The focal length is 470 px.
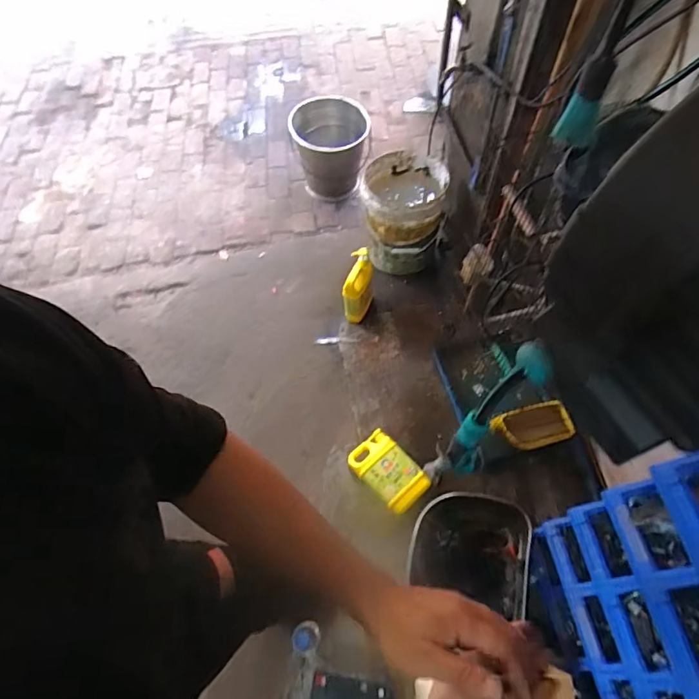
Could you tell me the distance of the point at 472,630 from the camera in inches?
14.95

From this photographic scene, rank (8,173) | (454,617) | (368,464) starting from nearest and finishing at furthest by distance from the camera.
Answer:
(454,617) → (368,464) → (8,173)

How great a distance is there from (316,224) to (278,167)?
42.3cm

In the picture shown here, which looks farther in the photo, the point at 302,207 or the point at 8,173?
the point at 8,173

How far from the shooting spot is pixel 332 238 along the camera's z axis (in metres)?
1.914

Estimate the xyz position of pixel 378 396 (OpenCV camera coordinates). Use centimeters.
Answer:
(9.6, 15.8, 156.1)

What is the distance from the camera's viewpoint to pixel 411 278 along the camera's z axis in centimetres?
179.7

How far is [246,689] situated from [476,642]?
107.7 centimetres

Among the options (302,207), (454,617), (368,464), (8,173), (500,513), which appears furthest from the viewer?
(8,173)

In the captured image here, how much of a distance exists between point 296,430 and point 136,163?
61.32 inches

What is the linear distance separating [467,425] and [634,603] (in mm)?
612

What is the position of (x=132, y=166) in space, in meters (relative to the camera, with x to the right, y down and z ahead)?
(-1.019, -0.858, 2.197)

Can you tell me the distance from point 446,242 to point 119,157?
1630mm

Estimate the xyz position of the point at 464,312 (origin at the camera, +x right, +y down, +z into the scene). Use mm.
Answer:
(404, -130, 1641)

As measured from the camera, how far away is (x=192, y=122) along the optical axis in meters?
2.461

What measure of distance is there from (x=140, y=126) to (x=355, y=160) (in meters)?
1.251

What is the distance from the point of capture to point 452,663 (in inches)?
14.17

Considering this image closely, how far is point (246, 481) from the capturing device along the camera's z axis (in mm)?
428

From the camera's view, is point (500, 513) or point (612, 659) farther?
point (500, 513)

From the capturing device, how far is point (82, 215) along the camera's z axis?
6.960ft

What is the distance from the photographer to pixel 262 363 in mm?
1662

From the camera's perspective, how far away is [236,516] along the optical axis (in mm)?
425

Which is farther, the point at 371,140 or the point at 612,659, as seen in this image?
the point at 371,140
